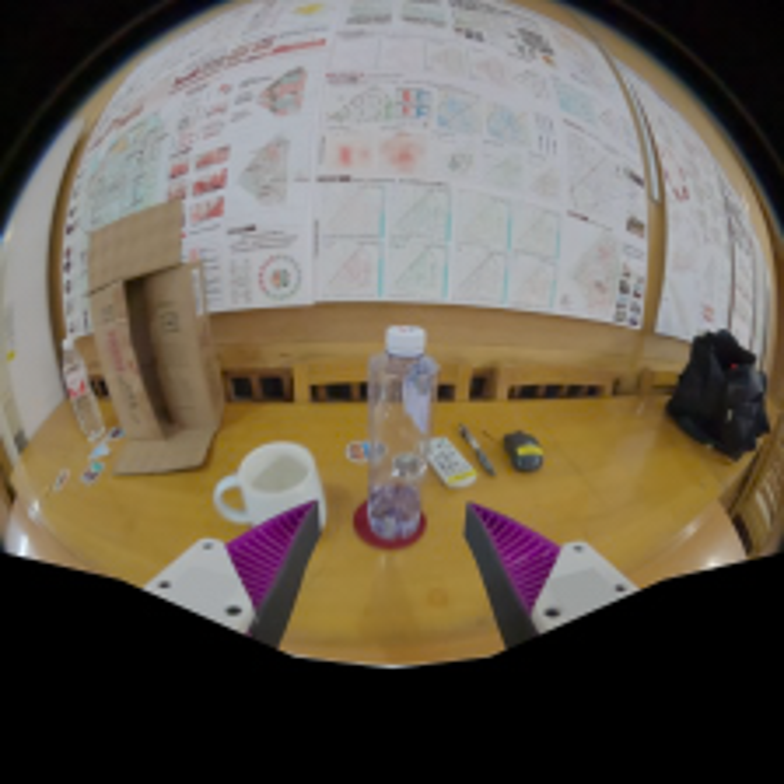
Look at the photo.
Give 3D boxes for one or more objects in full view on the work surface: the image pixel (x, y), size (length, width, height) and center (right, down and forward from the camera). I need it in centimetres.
white mug: [278, 477]; [12.4, 7.6, 9.9]; [-13.1, 12.2, 31.3] cm

